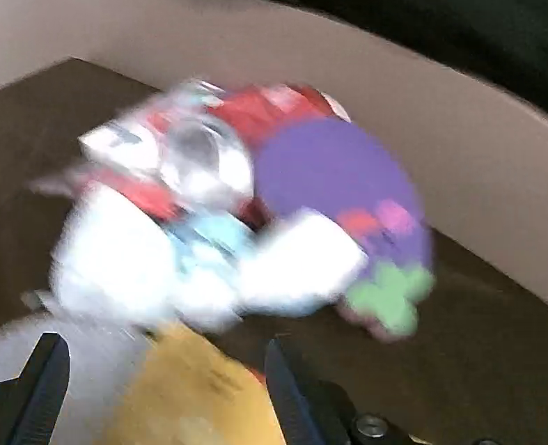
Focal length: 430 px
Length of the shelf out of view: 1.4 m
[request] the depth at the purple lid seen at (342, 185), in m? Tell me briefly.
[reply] Approximately 0.202 meters.
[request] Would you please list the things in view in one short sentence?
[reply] In view are a pile of white, red and light blue wrappers or packs, a silver round item, a purple rounded item with a green flower-like shape, a yellow-orange item, a grey item and black gripper parts.
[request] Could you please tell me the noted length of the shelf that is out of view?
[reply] The noted length of the shelf is 1.4 m.
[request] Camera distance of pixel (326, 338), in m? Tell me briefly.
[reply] About 0.200 meters from the camera.
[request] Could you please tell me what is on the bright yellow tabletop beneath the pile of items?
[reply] The surface beneath the pile is actually dark brown, not bright yellow, and various wrappers and other items are on it.
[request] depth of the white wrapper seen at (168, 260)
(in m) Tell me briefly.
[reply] Looks like 0.180 meters.
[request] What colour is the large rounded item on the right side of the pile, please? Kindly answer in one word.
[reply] Purple
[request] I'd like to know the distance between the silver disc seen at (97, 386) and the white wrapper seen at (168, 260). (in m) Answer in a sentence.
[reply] I get 0.062 meters.
